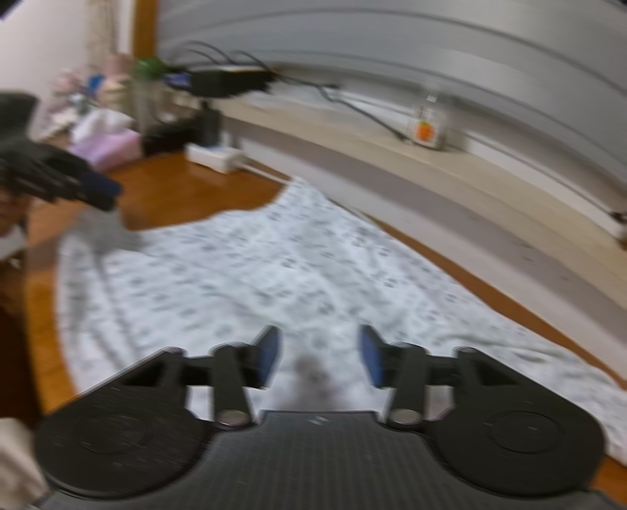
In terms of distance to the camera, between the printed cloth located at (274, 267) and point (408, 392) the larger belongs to the printed cloth located at (274, 267).
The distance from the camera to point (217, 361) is 8.2 cm.
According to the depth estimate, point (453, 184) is 26.0 cm from the camera.
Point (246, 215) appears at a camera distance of 32.0 cm.
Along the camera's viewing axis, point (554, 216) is 22.3 cm out.
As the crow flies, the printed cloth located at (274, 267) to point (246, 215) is 9.6 cm.
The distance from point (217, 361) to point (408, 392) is 5.6 cm.
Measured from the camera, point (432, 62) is 30.6 cm away.
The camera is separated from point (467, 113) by 32.7 cm.
